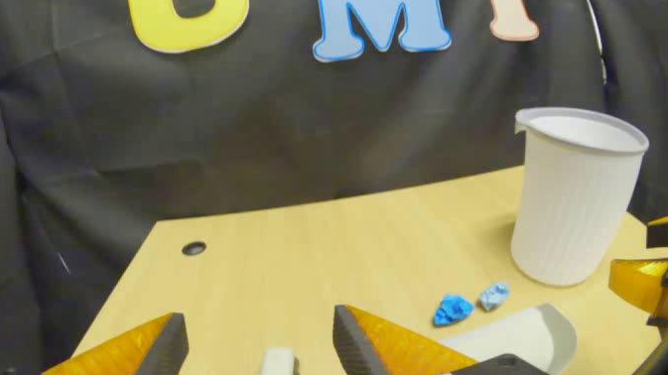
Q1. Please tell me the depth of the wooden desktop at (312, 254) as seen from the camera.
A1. 22.5 inches

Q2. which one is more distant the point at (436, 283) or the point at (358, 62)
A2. the point at (358, 62)

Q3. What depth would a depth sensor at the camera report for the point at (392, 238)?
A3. 23.5 inches

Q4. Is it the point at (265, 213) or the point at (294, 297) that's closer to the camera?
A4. the point at (294, 297)

